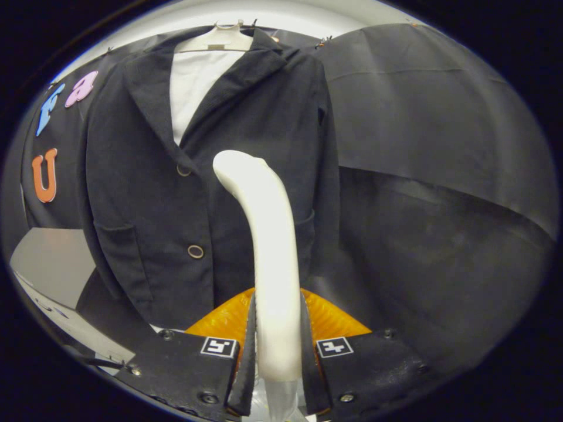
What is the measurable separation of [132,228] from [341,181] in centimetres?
56.8

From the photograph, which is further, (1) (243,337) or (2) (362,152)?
(2) (362,152)

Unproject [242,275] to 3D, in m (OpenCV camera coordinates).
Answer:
(-0.055, 0.105, 0.249)

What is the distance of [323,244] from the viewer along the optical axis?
295 millimetres

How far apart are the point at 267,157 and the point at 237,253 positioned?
0.142 metres

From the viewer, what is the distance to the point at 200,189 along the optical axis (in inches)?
7.86

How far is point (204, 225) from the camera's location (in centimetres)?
21.1

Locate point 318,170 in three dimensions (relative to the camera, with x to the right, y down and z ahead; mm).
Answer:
(52, -65, 258)

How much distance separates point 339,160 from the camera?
0.524 metres

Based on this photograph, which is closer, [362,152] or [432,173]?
[432,173]

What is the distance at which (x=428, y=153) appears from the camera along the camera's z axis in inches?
11.77

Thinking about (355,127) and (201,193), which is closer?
(201,193)

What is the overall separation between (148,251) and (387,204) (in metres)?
0.514

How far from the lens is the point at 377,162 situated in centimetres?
42.0

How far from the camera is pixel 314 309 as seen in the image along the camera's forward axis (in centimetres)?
10.2

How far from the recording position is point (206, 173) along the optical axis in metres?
0.201

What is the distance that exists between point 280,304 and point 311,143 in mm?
215

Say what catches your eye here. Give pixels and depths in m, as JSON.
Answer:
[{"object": "hanging dark jacket", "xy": [159, 193], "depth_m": 0.188}, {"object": "garment steamer", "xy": [268, 246], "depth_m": 0.123}]
